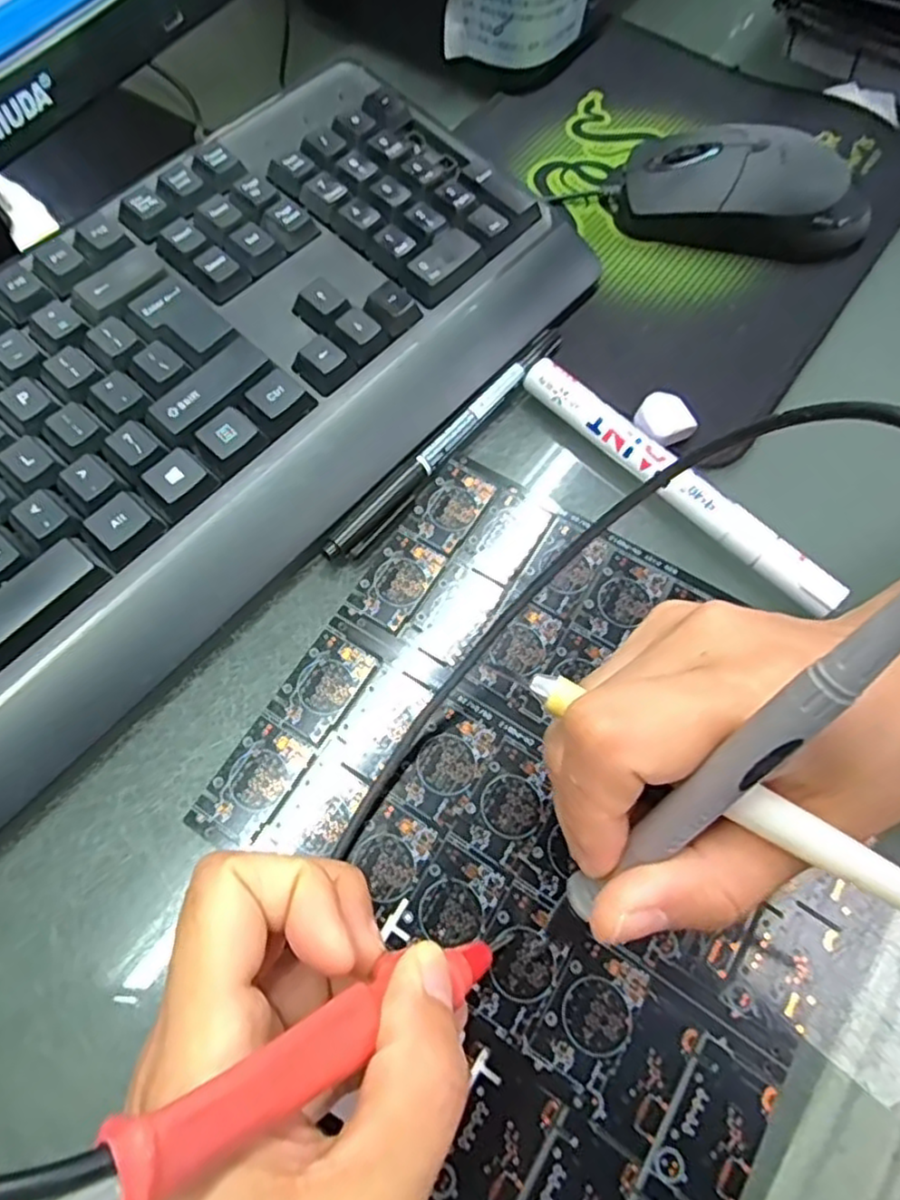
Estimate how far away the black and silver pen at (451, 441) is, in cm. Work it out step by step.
Edges: (330, 561), (557, 333)
Actual size across the line of sight ≈ 12.8 cm
Apparent size = sqrt((557 - 330)^2 + (561 - 333)^2) = 322 px
Focal length ≈ 700 px
Distance from the camera = focal length * actual size / apparent size = 700 * 12.8 / 322 = 27.8 cm
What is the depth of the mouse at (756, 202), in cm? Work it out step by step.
Edges: (620, 174), (870, 215)
Actual size across the line of sight ≈ 11.7 cm
Apparent size = sqrt((870 - 620)^2 + (215 - 174)^2) = 253 px
Distance from the camera = focal length * actual size / apparent size = 700 * 11.7 / 253 = 32.4 cm
